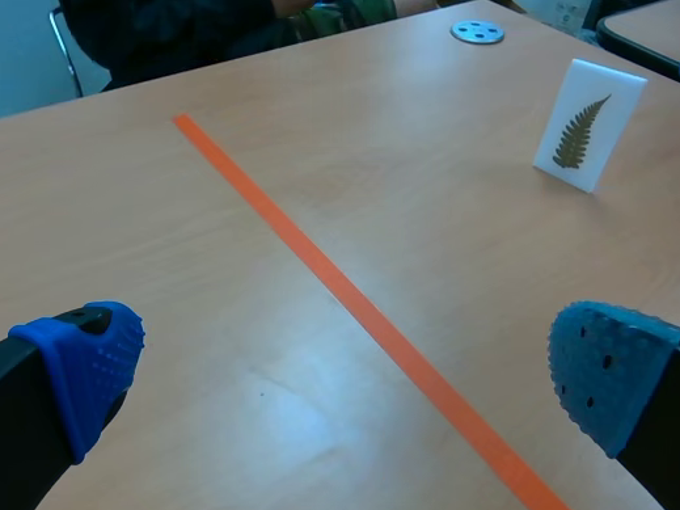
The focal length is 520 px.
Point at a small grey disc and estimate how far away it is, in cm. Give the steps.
Pixel: (478, 32)
Endpoints: (451, 32), (503, 32)
Size in pixels = 503 - 451 = 52 px
Actual size ≈ 7.1 cm
Depth = focal length · actual size / size in pixels = 520 · 7.1 / 52 = 71.0 cm
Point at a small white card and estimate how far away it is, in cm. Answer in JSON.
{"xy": [588, 123], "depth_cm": 43.6}
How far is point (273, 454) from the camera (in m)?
0.306
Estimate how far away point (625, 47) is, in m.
0.727
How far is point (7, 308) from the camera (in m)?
0.371
